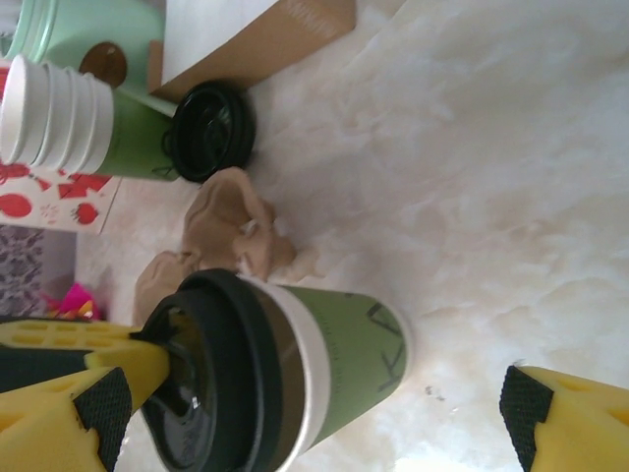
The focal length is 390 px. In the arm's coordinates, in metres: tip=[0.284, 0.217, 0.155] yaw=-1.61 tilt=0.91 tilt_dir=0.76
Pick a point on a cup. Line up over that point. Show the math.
Cup: at (343, 354)
Where the gripper would land: (505, 334)
Error right in the picture ≈ -0.040 m
Error up in the picture ≈ -0.004 m
Picture right, in the arm's axes = (cos(yaw), sin(yaw)) = (cos(-1.61), sin(-1.61)) = (-0.039, -0.999)
Picture up, in the arm's axes = (-sin(yaw), cos(yaw)) = (0.999, -0.039)
Move = error right × picture right + error up × picture up = -0.040 × (-0.039, -0.999) + (-0.004) × (0.999, -0.039) = (-0.002, 0.040) m
Goal = tip + move = (0.284, 0.217) + (-0.002, 0.040) = (0.282, 0.257) m
Length of the move = √((-0.002)² + 0.040²) = 0.040 m
Lined up before the move (within 0.02 m)? 0.040 ≥ 0.02, so no
